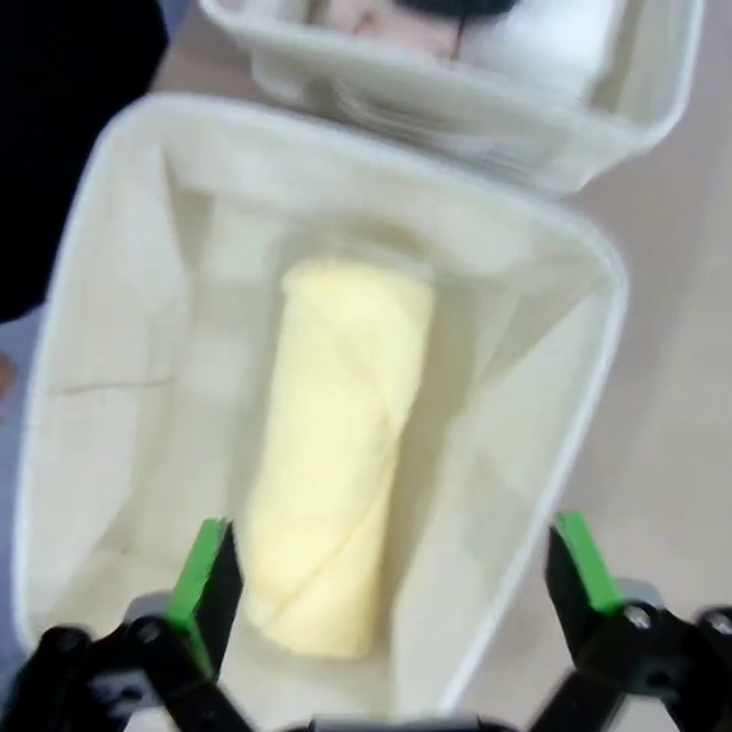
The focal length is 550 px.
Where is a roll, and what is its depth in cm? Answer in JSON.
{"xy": [331, 458], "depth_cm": 27.1}
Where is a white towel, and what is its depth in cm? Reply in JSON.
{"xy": [554, 38], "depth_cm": 22.4}
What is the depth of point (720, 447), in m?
0.344
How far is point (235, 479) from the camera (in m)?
0.336
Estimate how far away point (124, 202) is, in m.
0.209
